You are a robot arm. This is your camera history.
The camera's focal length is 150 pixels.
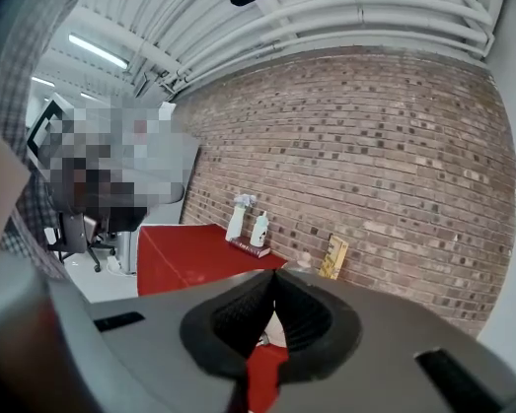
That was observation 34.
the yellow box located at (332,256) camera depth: 66.4cm.
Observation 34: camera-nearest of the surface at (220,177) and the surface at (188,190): The surface at (220,177).
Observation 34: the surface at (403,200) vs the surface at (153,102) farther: The surface at (153,102).
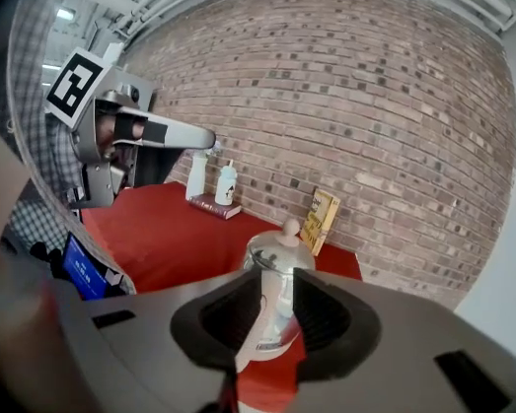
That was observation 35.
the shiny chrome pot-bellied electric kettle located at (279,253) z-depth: 17.7cm.
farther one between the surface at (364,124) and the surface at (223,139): The surface at (223,139).
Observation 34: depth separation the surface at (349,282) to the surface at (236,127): 58.9cm.
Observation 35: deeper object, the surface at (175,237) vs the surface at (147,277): The surface at (175,237).
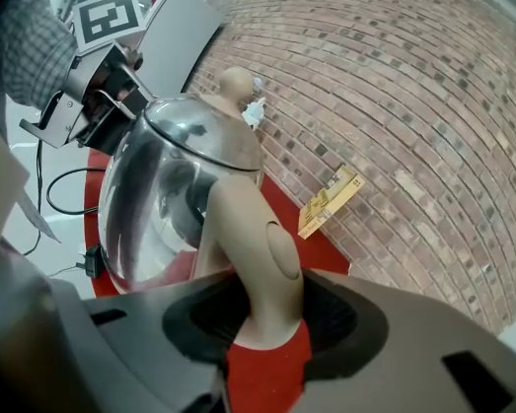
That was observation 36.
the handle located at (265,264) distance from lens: 8.7cm.
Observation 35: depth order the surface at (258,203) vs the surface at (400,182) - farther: The surface at (258,203).
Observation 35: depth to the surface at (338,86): 48.3cm.
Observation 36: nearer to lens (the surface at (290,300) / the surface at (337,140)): The surface at (290,300).
